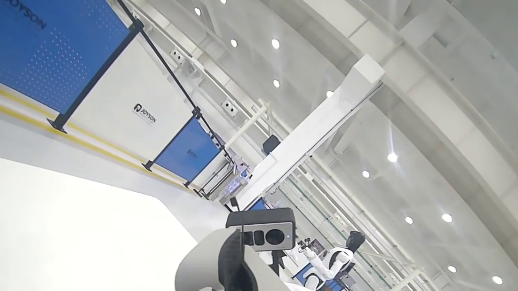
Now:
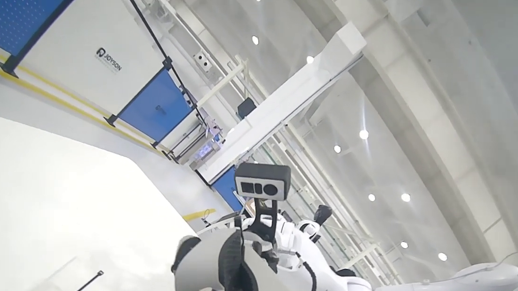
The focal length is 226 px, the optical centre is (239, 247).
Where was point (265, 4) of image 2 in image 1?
[283, 50]
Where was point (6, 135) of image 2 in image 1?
[36, 181]
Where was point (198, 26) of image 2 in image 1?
[224, 77]
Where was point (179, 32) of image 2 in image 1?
[207, 85]
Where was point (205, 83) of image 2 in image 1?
[232, 127]
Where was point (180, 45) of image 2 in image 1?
[209, 96]
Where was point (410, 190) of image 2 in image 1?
[451, 210]
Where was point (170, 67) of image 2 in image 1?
[199, 116]
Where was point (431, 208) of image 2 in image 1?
[477, 227]
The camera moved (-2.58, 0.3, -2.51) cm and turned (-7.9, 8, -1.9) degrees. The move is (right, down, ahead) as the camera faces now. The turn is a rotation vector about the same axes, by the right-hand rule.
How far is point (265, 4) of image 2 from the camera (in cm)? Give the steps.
Match in image 1: (283, 50)
Lens distortion: too large to triangulate
Depth by eye ≈ 396.7 cm
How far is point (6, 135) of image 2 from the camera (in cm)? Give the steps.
Match in image 1: (36, 181)
Lens distortion: too large to triangulate
Depth by eye ≈ 31.3 cm
